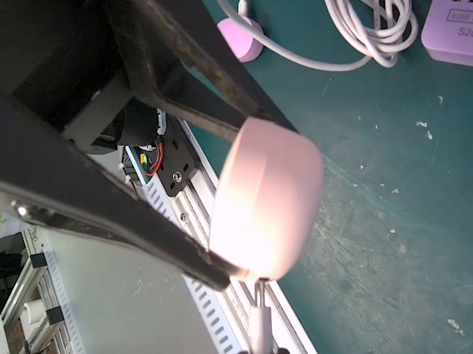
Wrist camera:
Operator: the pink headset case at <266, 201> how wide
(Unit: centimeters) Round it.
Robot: 3
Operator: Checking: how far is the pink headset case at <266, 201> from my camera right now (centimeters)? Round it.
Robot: 8
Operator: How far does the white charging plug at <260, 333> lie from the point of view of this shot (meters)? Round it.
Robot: 0.09
